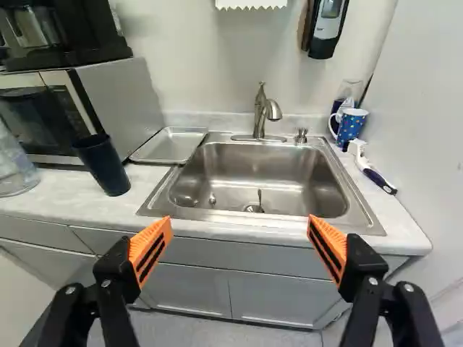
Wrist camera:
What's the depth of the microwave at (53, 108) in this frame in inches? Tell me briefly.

I'd estimate 17.4 inches.

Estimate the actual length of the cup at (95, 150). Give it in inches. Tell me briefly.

close to 6.7 inches

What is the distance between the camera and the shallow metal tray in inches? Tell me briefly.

Looks like 28.1 inches.

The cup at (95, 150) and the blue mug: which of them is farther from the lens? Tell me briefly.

The blue mug, I'd say.

